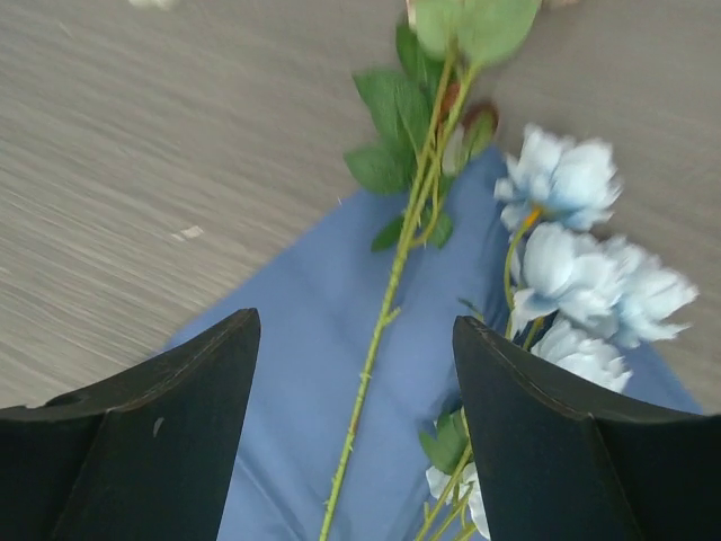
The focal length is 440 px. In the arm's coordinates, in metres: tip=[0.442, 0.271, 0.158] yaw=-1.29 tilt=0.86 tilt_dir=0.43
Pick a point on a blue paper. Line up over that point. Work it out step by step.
Blue paper: at (317, 298)
Going straight down, the gripper lands at: (391, 293)
Error right in the picture ≈ -0.051 m
Error up in the picture ≈ -0.005 m
Picture right, in the arm's axes = (cos(yaw), sin(yaw)) = (cos(-1.29), sin(-1.29)) = (0.277, -0.961)
Picture up, in the arm's axes = (-sin(yaw), cos(yaw)) = (0.961, 0.277)
Move = error right * picture right + error up * picture up = -0.051 * (0.277, -0.961) + (-0.005) * (0.961, 0.277) = (-0.019, 0.048) m
Goal = tip + move = (0.442, 0.271) + (-0.019, 0.048) = (0.423, 0.319) m
Distance to move = sqrt((-0.019)^2 + 0.048^2) = 0.052 m
Lined up before moving (within 0.02 m)? 0.052 >= 0.02, so no
